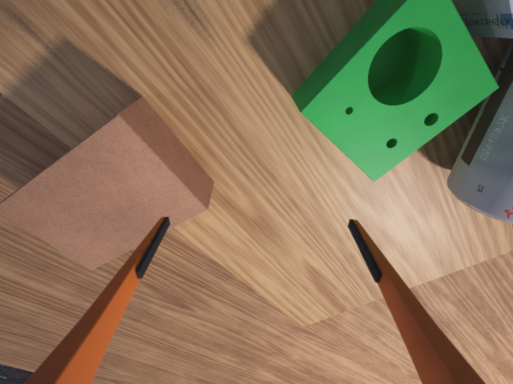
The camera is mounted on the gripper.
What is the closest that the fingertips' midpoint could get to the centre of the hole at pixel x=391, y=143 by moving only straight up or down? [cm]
~9.2 centimetres.

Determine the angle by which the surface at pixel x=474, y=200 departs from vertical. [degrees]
~20 degrees.

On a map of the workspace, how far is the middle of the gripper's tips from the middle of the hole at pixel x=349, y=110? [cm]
~7.1 centimetres.

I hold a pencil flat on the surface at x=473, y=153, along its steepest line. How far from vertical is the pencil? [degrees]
~7 degrees.

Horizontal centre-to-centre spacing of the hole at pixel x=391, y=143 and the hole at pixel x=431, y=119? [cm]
~2.5 centimetres.

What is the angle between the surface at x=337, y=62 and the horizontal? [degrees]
~90 degrees.

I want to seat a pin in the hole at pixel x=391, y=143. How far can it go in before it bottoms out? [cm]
~0.8 centimetres.

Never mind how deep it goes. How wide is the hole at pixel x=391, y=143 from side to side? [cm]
~0.7 centimetres.

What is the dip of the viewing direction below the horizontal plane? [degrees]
~55 degrees.

